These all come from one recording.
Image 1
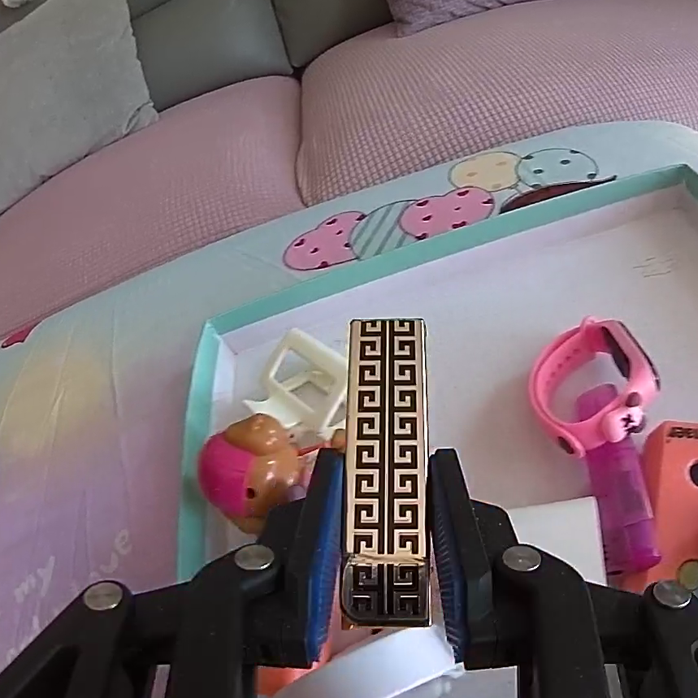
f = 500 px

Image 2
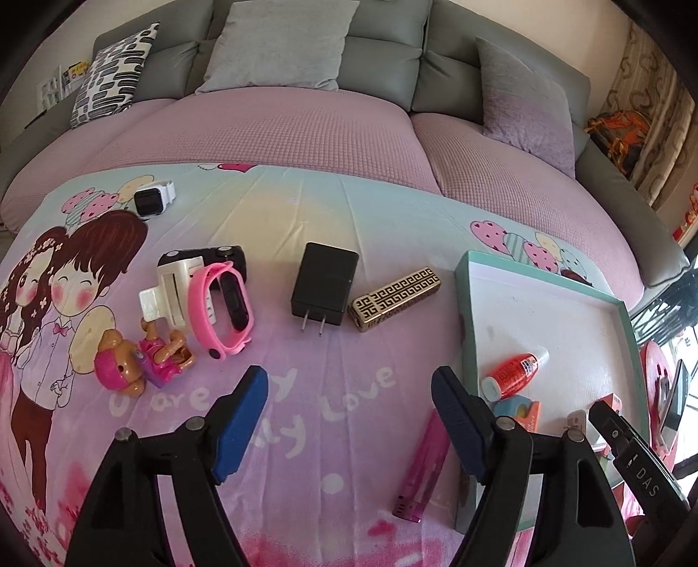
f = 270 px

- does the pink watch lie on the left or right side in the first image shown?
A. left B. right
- B. right
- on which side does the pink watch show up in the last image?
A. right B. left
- B. left
